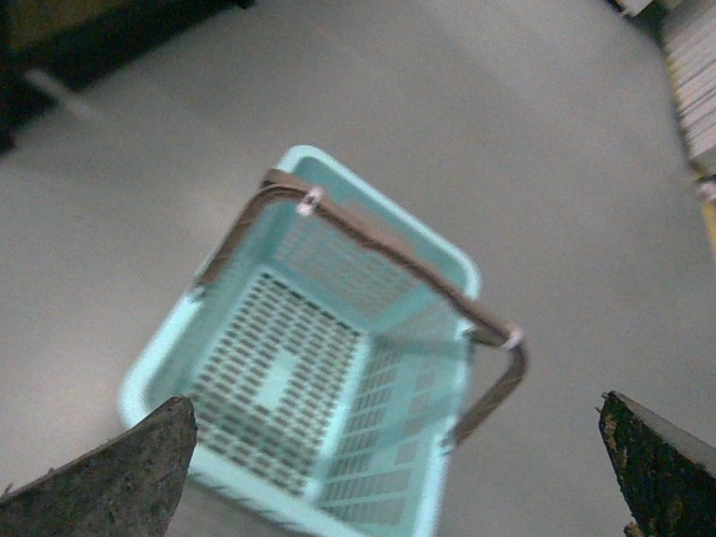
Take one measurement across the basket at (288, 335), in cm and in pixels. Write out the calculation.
Actual size ≈ 28.2 cm
Edge pixels: (197, 273), (453, 450)
Size in the image = √((453 - 197)² + (450 - 273)²) = 311 px
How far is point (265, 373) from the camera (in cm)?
64.8
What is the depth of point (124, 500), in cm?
7.3
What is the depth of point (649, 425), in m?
0.086
